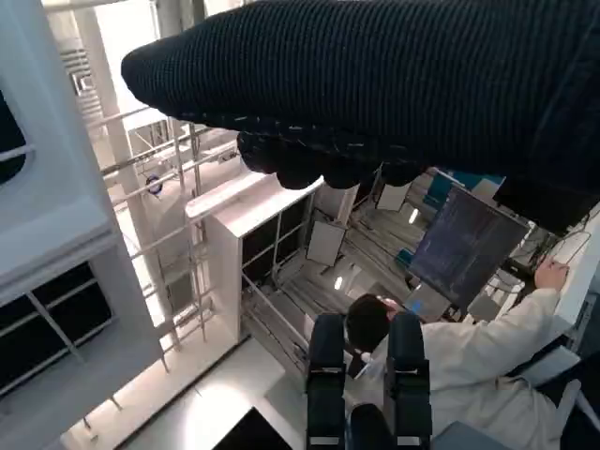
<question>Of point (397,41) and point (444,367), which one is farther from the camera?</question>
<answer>point (444,367)</answer>
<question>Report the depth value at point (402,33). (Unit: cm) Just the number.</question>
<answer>6.5</answer>
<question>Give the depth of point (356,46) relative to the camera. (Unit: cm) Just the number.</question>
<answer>6.9</answer>
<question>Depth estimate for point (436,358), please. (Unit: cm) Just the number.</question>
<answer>89.4</answer>
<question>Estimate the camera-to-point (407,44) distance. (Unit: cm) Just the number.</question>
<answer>6.5</answer>
